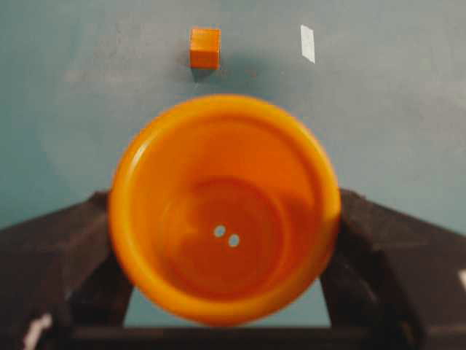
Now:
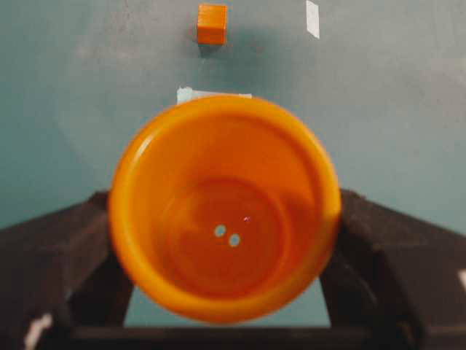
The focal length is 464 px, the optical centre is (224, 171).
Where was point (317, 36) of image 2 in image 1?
[313, 60]
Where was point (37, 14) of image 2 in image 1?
[25, 38]
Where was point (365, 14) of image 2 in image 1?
[362, 38]
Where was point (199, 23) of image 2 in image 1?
[192, 47]
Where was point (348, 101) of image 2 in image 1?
[346, 126]
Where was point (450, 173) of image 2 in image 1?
[455, 200]
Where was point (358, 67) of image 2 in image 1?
[356, 91]
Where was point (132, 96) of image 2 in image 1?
[121, 121]
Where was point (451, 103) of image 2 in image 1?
[452, 127]
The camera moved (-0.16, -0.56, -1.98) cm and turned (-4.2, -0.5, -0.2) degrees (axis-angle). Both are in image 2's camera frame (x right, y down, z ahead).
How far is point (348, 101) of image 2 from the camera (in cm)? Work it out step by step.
Same point in image 1: (346, 126)
Lens distortion: small
Corrected for the turn = (346, 126) rotated by (4.2, 0.5, 0.2) degrees = (352, 92)
Parallax in y = 92 - 101 = -9 px, too small to triangulate
Estimated depth ~ 41.6 cm
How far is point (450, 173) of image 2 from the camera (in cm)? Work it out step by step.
Same point in image 1: (455, 200)
Lens distortion: small
Corrected for the turn = (455, 200) rotated by (4.2, 0.5, 0.2) degrees = (460, 167)
Parallax in x = 460 - 450 = 10 px
Pixels from centre = 460 - 224 = 236 px
Depth = (focal length * move right - pixels from centre * move ahead) / parallax = (464 * (-0.16) - 236 * (-1.98)) / 10 = (-74.24 - (-467.28)) / 10 = 393.04 / 10 = 39.3 cm
